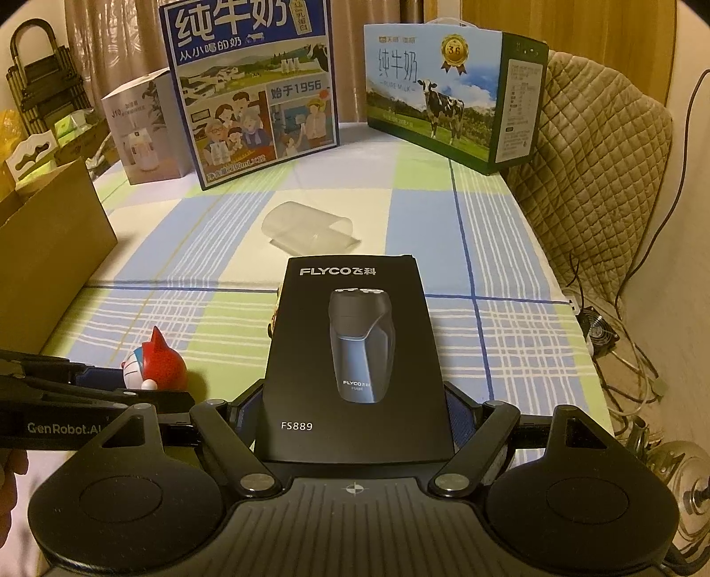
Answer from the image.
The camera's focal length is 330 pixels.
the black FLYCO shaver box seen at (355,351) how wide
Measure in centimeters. 6.9
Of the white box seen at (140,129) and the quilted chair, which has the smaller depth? white box
